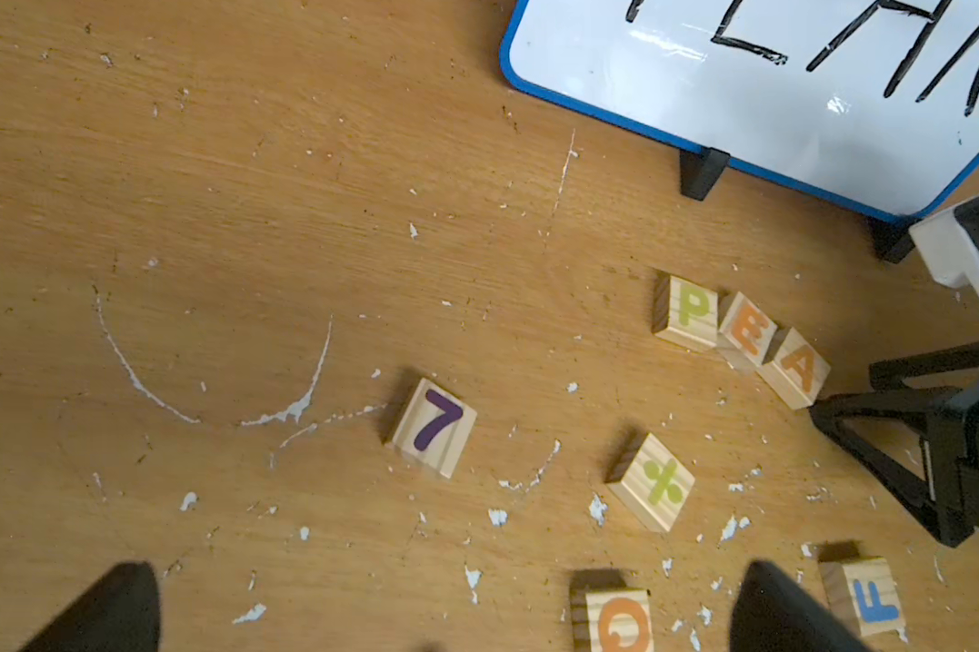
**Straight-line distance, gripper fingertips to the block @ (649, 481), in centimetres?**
About 22.2 cm from the block @ (649, 481).

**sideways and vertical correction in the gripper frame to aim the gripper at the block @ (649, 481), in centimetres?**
Move 10.6 cm right and 13.3 cm down.

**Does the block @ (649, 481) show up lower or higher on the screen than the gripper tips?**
In the 2D image, the block @ (649, 481) appears higher than the gripper tips.

